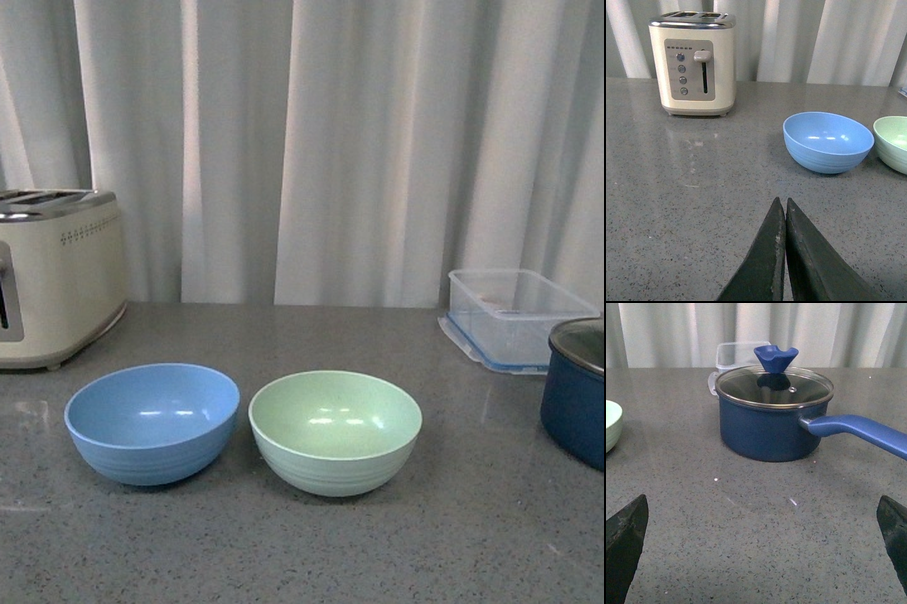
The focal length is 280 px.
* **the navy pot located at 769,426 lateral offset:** 3.5 cm to the right
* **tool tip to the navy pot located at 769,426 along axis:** 23.6 cm
